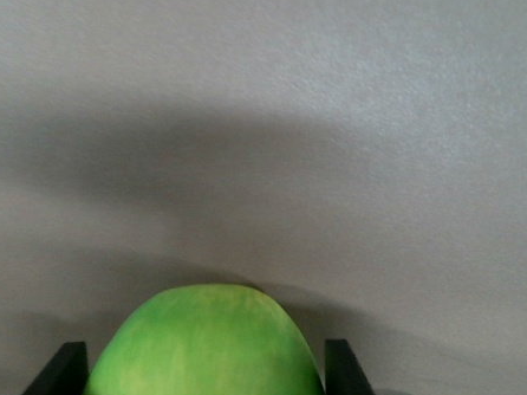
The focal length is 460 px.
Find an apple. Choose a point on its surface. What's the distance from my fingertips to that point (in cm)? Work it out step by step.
Where the fingertips would meet: at (206, 354), depth ≈ 16.4 cm
Apple: at (206, 381), depth ≈ 11.4 cm
Ahead = object depth - fingertip depth = 11.4 - 16.4 = -5.0 cm
Right of the fingertips ≈ 0.3 cm
Down from the fingertips ≈ -1.1 cm
Distance = √(ahead² + right² + down²) = √((-5.0)² + 0.3² + (-1.1)²) = 5.1 cm
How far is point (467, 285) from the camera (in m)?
0.157
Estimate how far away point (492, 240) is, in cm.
15.4
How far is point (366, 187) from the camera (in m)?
0.156
